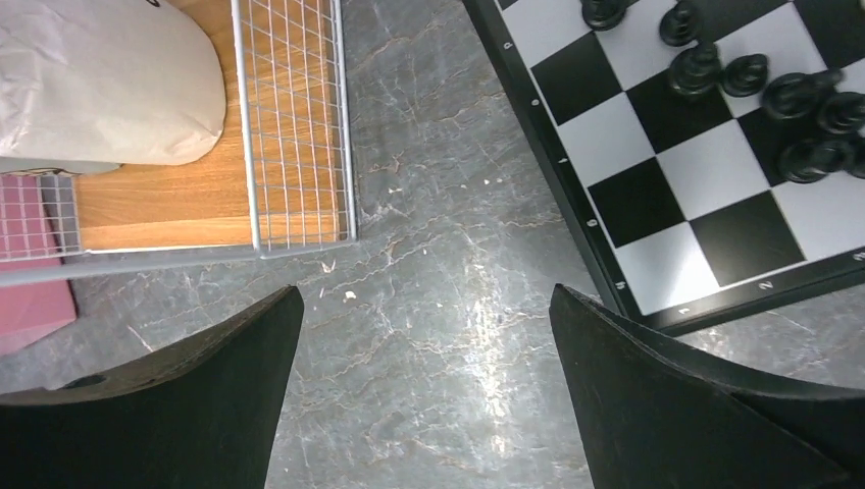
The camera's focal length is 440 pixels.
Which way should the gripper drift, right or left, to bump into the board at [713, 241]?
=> right
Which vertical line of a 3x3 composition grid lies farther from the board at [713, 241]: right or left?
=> left
